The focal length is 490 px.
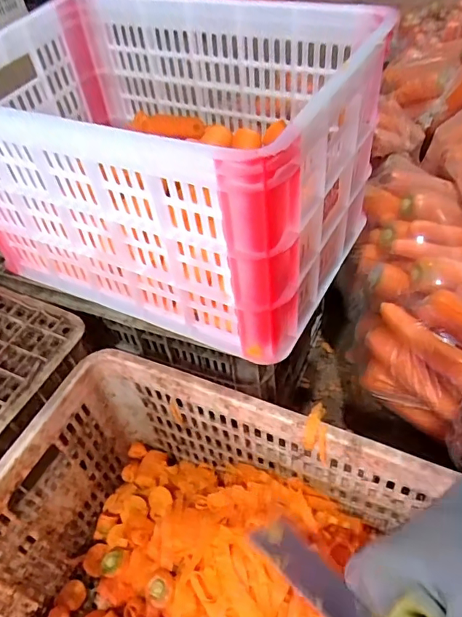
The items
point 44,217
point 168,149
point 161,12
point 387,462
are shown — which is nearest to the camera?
point 168,149

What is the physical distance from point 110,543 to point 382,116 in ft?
2.897

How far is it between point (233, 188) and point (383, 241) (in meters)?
0.451

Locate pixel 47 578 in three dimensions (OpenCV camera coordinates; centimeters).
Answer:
(-25.5, 37.6, 65.1)

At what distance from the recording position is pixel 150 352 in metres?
0.755

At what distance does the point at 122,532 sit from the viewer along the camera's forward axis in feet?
2.228

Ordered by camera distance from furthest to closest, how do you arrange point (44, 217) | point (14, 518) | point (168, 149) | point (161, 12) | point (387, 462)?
1. point (161, 12)
2. point (44, 217)
3. point (14, 518)
4. point (387, 462)
5. point (168, 149)

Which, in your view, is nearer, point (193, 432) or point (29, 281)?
point (193, 432)

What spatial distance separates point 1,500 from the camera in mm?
535

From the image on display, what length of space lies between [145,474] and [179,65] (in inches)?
24.18

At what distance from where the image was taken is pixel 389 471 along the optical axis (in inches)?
20.26

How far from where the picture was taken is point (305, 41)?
650mm

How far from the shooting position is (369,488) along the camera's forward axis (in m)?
0.559

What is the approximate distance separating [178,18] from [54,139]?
0.311 meters

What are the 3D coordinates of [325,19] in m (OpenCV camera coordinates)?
(0.113, -0.345, 0.618)

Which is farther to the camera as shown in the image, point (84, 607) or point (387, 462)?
point (84, 607)

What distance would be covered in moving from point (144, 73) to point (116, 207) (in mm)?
340

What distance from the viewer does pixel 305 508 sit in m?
0.602

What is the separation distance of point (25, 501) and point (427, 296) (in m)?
0.616

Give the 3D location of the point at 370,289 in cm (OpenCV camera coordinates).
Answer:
(22.3, -2.9, 79.4)

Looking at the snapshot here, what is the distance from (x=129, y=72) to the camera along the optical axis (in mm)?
796

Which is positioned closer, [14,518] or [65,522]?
[14,518]

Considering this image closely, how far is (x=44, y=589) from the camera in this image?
2.133 feet
